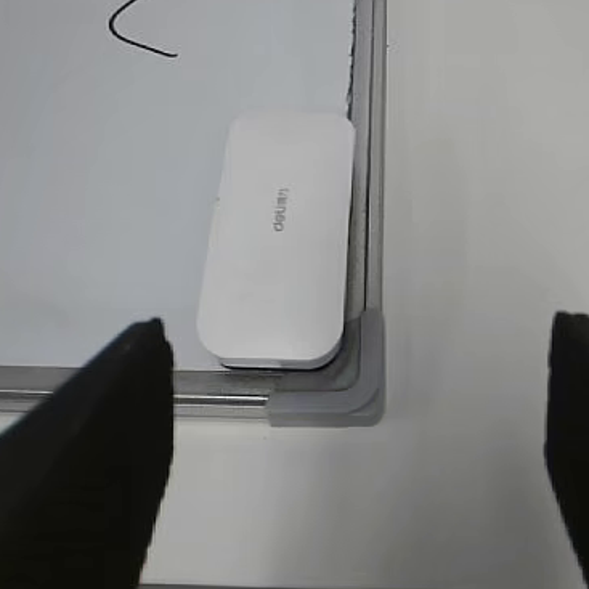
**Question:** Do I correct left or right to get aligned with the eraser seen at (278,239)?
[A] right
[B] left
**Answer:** B

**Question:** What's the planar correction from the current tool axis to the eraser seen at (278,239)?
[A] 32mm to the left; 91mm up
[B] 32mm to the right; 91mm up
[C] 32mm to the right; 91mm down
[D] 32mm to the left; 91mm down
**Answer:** D

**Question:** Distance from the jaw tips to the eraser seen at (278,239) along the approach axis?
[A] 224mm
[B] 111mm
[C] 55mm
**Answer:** A

